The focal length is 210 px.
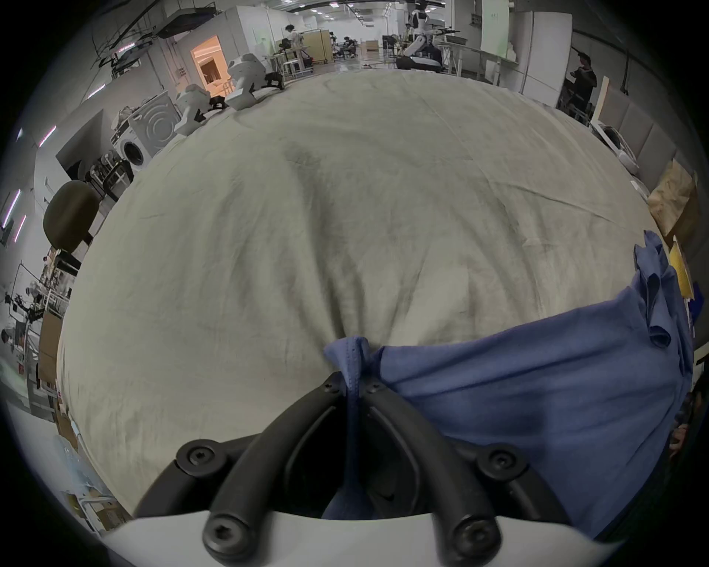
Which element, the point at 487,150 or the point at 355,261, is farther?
the point at 487,150

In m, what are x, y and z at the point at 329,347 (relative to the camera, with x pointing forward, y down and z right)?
(0.099, 0.031, -0.012)

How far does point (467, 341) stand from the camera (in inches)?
3.56

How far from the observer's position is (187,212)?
0.556 feet

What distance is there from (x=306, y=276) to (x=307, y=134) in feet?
0.634

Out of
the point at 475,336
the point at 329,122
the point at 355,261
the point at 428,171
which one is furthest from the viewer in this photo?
the point at 329,122

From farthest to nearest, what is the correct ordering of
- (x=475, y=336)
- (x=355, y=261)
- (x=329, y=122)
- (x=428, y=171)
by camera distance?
1. (x=329, y=122)
2. (x=428, y=171)
3. (x=355, y=261)
4. (x=475, y=336)

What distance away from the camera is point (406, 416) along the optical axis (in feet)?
0.221

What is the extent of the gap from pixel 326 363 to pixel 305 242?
0.238 ft

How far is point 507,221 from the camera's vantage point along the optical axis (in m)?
0.120

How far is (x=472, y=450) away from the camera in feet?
0.166

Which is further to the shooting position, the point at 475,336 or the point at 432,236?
the point at 432,236

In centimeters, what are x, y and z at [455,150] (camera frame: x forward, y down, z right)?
(16.3, -13.1, 9.9)

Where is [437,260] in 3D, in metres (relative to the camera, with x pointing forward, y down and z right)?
(0.111, -0.014, 0.046)

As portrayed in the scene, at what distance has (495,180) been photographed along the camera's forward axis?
141 millimetres

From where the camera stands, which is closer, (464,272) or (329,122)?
(464,272)

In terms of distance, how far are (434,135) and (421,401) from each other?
24.2 cm

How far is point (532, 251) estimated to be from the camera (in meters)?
0.108

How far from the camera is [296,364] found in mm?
95

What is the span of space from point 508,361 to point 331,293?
0.343 ft

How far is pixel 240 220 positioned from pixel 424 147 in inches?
7.03

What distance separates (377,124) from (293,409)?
0.896ft

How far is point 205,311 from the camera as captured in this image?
4.50 inches
